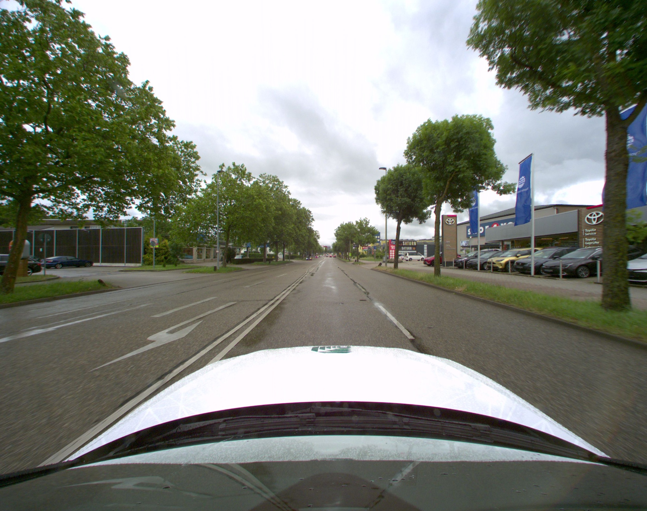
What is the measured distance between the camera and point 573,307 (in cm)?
525

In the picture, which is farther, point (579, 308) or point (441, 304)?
point (441, 304)

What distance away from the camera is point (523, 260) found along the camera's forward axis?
50.0ft

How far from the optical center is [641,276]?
374 inches

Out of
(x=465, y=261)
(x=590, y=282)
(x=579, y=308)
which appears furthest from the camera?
(x=465, y=261)

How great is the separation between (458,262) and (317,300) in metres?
18.8

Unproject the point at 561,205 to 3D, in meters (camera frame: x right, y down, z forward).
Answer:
(43.23, -8.80, 44.90)

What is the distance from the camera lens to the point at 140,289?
13.1 metres

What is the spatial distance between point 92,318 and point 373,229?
4046 centimetres

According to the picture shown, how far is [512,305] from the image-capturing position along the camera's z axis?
21.1ft

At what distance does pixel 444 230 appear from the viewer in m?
26.1

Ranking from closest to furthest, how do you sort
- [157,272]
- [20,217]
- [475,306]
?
1. [475,306]
2. [20,217]
3. [157,272]

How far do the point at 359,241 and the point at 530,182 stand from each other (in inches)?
1256

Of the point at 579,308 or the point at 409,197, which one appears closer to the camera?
the point at 579,308

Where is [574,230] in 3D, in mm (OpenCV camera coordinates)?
(19223, -1790, 18908)

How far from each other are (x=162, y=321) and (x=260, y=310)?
7.52 ft

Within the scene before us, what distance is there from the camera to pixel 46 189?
1091 centimetres

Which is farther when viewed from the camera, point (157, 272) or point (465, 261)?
point (157, 272)

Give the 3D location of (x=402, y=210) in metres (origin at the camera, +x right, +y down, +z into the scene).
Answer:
(6.54, -3.77, 21.20)

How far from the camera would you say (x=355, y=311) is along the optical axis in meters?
6.70

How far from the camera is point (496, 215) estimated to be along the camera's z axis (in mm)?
58922

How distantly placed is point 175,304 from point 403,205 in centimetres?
1496

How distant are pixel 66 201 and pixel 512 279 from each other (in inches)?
989
